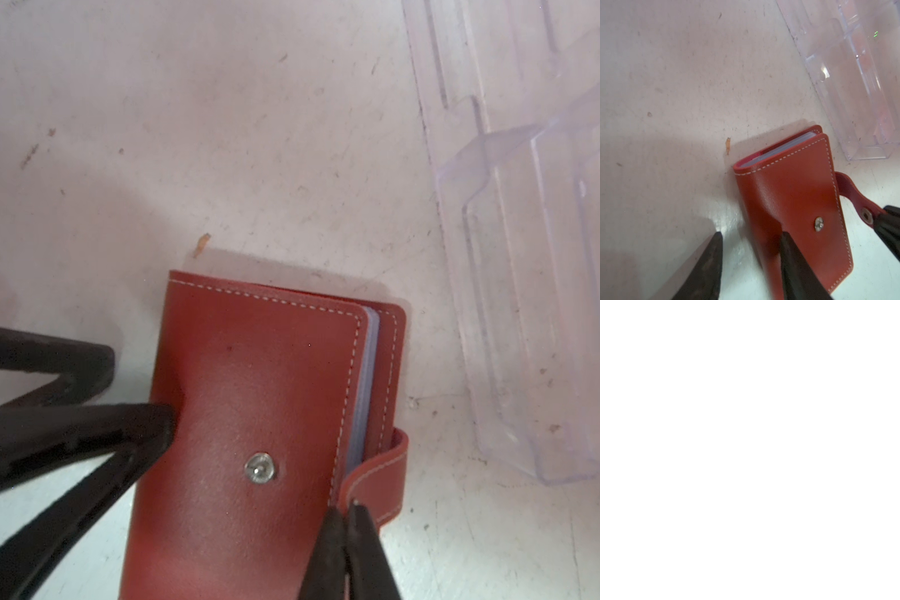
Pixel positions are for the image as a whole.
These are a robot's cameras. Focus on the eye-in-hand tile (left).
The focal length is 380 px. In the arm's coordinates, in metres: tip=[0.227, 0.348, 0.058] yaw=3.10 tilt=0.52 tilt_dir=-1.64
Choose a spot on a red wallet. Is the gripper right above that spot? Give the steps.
Red wallet: at (254, 443)
Going straight down, the gripper lands at: (336, 489)
Gap right in the image ~ -0.025 m
Gap up in the image ~ 0.013 m
Image right, in the arm's axes = (cos(yaw), sin(yaw)) = (cos(3.10), sin(3.10)) = (-0.999, 0.042)
Image up, in the arm's axes = (-sin(yaw), cos(yaw)) = (-0.042, -0.999)
Move = gap right * image right + gap up * image up = -0.025 * (-0.999, 0.042) + 0.013 * (-0.042, -0.999) = (0.024, -0.014) m
New position = tip + move = (0.227, 0.348) + (0.024, -0.014) = (0.251, 0.334) m
Distance to move = sqrt(0.024**2 + (-0.014)**2) = 0.028 m
Lined up (within 0.02 m)? 0.028 >= 0.02, so no
